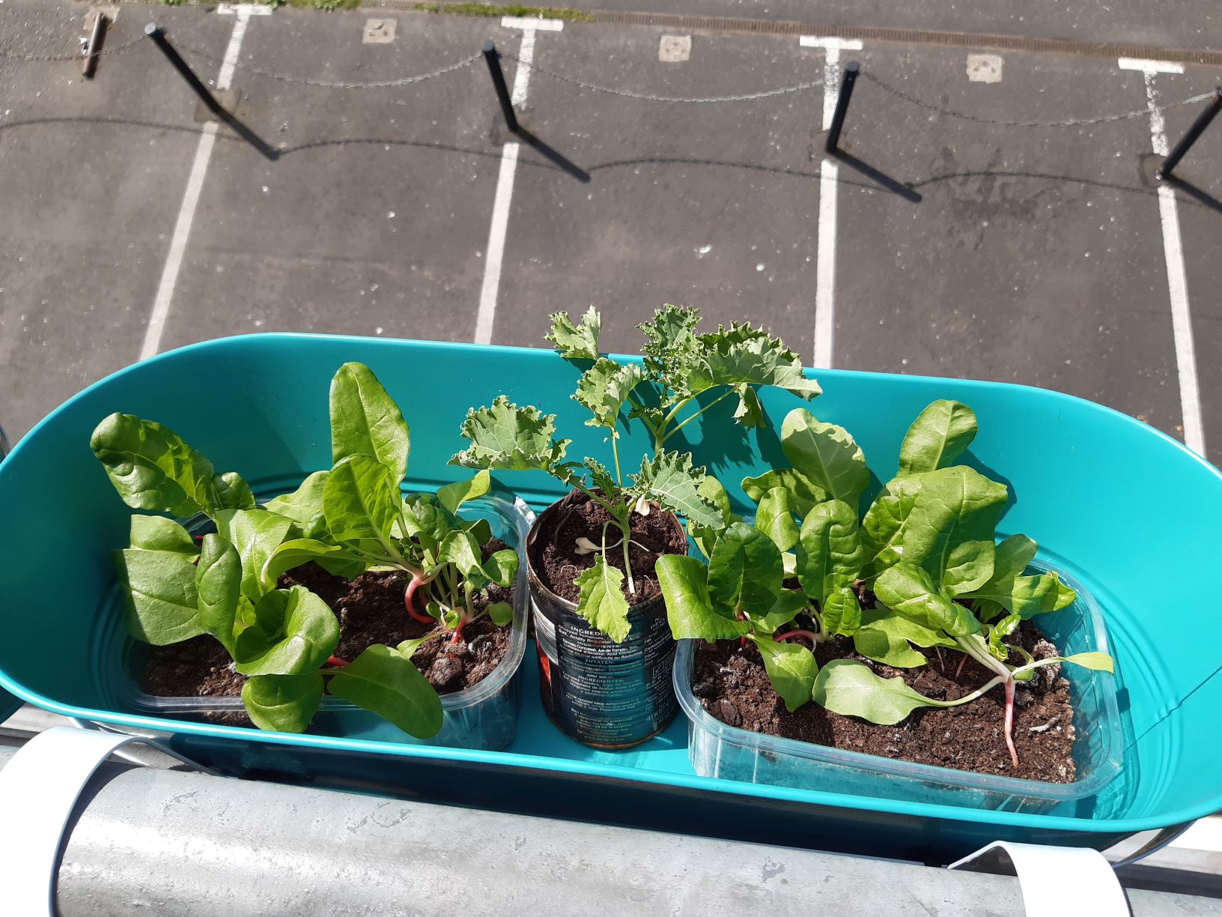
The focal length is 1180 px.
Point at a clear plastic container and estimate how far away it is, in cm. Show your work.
Location: (928, 778)
Endpoints: (693, 763), (1119, 723)
Apparent span = √((1119 - 693)² + (763 - 723)²) = 428 px
Real span ≈ 17.8 cm
Depth = focal length × real span / apparent span = 1180 × 17.8 / 428 = 49.1 cm
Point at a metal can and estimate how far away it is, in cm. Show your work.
Location: (601, 665)
Endpoints: (528, 536), (645, 739)
Apparent span = √((645 - 528)² + (739 - 536)²) = 234 px
Real span ≈ 10.0 cm
Depth = focal length × real span / apparent span = 1180 × 10.0 / 234 = 50.4 cm
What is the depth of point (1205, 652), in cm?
49.1
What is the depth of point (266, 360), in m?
0.56
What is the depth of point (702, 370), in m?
0.47
